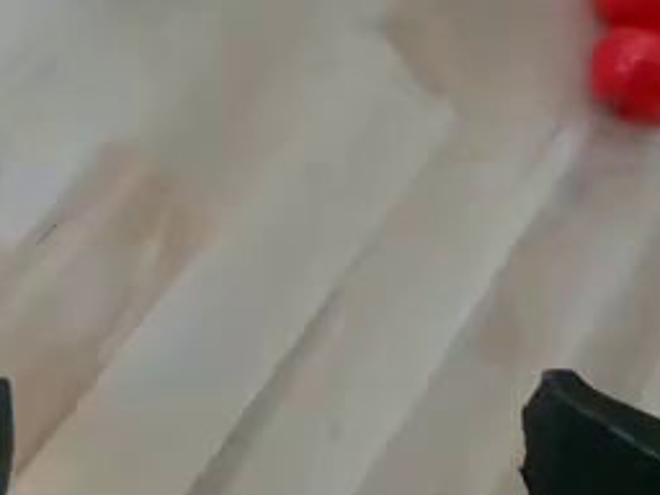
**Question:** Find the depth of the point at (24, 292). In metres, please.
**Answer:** 0.231 m

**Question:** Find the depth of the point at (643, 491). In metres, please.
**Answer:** 0.086 m

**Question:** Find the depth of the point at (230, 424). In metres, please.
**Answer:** 0.257 m

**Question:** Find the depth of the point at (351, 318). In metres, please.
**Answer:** 0.280 m

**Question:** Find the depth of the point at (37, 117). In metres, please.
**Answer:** 0.238 m

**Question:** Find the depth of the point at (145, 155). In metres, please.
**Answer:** 0.252 m

